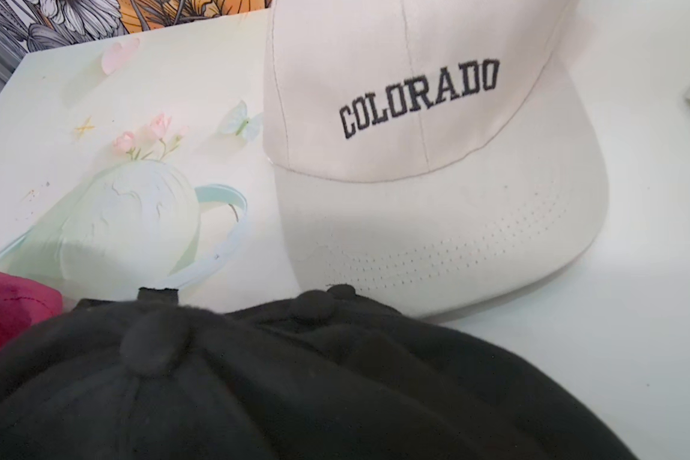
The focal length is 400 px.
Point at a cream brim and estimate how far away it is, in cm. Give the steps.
Position in the image: (439, 240)
Edge pixels: (294, 268), (598, 147)
Apparent size = √((598 − 294)² + (268 − 147)²) = 327 px
Real size ≈ 17.6 cm
Distance from the camera = focal length × real size ÷ apparent size = 400 × 17.6 ÷ 327 = 21.5 cm
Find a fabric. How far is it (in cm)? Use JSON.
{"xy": [411, 85], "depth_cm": 19.3}
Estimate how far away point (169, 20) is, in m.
0.42
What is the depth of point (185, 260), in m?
0.28
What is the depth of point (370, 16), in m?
0.18
